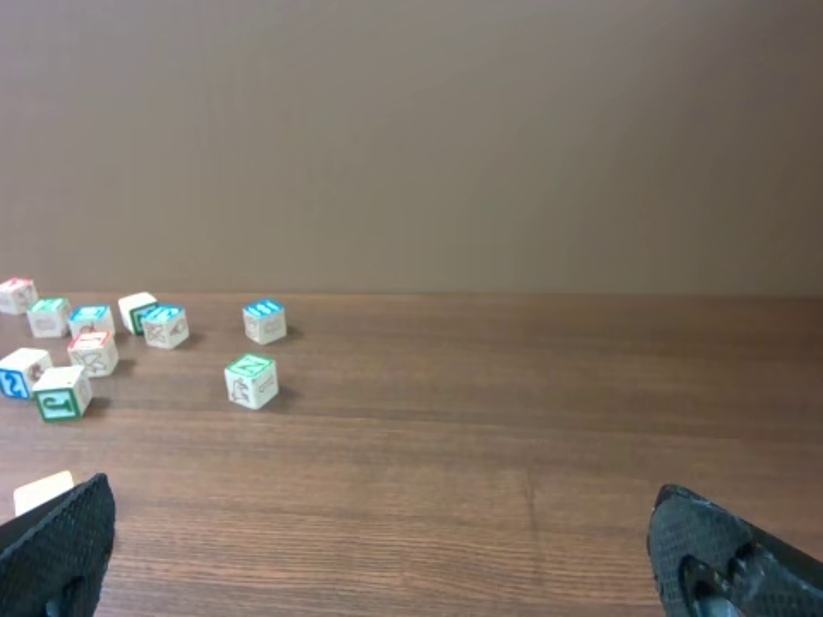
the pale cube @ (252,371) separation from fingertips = 34.9 cm
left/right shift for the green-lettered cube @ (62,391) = left: 24.4 cm
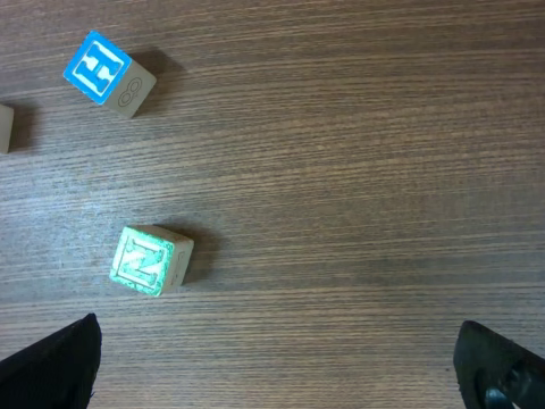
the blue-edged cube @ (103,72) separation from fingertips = 16.8 cm
